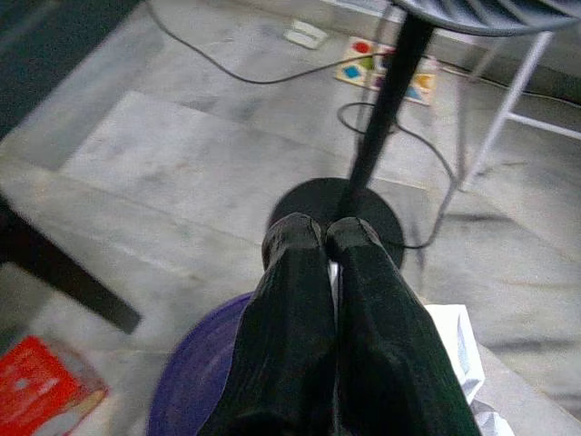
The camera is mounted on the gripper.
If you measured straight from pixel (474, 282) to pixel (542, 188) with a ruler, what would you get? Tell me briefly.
The distance from pixel (474, 282) to pixel (542, 188) is 0.33 m.
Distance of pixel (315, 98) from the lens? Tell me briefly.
Seen from the camera, pixel (315, 98) lies at a depth of 0.97 m.
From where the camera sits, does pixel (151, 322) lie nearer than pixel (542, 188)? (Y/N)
Y.
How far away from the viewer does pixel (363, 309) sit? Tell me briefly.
From where the picture was taken, pixel (363, 309) is about 0.06 m away.
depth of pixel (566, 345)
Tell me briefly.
From the lens, pixel (566, 345) is about 0.72 m away.
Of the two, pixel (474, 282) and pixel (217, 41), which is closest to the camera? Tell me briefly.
Of pixel (474, 282) and pixel (217, 41), the lower depth value goes to pixel (474, 282).
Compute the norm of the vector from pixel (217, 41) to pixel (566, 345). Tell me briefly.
Pixel (217, 41) and pixel (566, 345) sit about 1.11 m from each other.
